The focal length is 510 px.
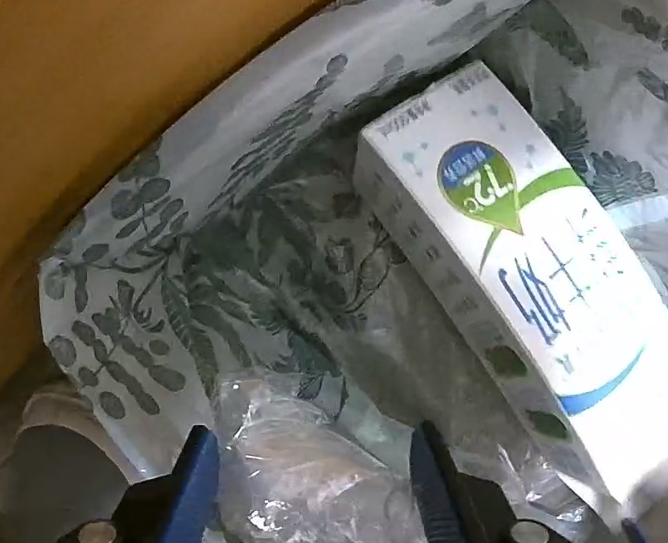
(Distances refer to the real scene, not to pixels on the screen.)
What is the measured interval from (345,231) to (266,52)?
0.118 m

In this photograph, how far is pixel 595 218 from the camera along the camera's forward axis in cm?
17.7

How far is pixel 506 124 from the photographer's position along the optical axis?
179 millimetres

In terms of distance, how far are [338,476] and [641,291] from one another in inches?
5.43

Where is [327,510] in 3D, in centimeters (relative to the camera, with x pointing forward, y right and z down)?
(11.8, -0.1, 5.9)

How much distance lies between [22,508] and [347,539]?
0.299 meters

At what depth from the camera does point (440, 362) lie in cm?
22.0

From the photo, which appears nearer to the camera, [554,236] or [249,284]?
[554,236]

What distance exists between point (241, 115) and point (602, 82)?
0.126 meters

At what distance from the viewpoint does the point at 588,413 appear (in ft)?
0.554

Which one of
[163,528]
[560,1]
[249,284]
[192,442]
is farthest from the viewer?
[249,284]

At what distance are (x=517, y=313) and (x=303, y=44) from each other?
0.116 metres

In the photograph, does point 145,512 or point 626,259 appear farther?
point 626,259

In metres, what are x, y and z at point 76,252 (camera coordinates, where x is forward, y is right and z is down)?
(0.116, -0.064, -0.005)

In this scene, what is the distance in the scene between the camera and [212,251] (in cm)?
21.2

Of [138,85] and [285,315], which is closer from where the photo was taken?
[138,85]

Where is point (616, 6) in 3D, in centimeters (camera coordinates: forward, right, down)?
(12.3, 8.6, -8.2)

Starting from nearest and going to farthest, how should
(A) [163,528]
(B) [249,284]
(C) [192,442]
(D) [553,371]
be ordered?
(A) [163,528] < (C) [192,442] < (D) [553,371] < (B) [249,284]

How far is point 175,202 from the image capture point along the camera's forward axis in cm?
13.2

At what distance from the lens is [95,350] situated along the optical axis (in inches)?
4.89

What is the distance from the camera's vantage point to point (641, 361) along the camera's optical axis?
171 millimetres

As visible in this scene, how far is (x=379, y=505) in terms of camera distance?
0.119 m

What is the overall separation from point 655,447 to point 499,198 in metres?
0.120
